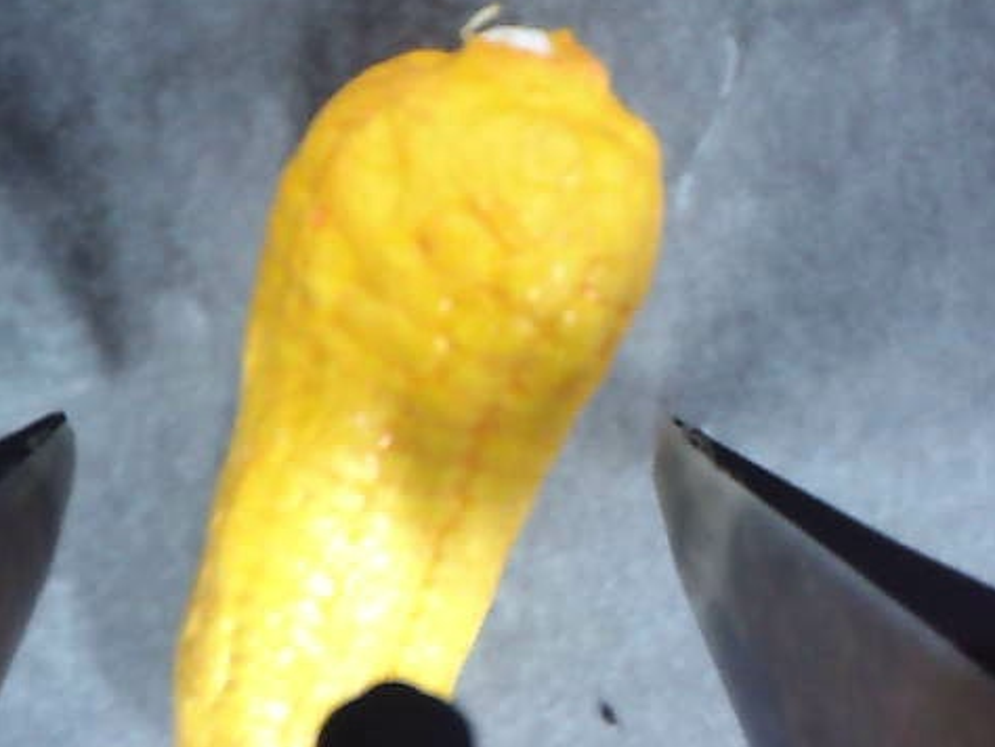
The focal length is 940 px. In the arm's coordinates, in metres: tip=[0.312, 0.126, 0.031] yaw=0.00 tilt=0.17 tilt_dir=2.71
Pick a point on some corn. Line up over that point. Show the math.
Corn: pixel (429, 389)
Where the gripper would land: (389, 484)
Error right in the image ≈ 0.007 m
Error up in the image ≈ 0.023 m
Image right, in the arm's axes = (cos(yaw), sin(yaw)) = (cos(0.00), sin(0.00)) = (1.000, 0.000)
Image up, in the arm's axes = (-sin(yaw), cos(yaw)) = (0.000, 1.000)
Move = error right × image right + error up × image up = 0.007 × (1.000, 0.000) + 0.023 × (0.000, 1.000) = (0.007, 0.023) m
Target = tip + move = (0.312, 0.126) + (0.007, 0.023) = (0.319, 0.149) m
Distance to move = √(0.007² + 0.023²) = 0.024 m
Already lined up (within 0.02 m)? 0.024 ≥ 0.02, so no
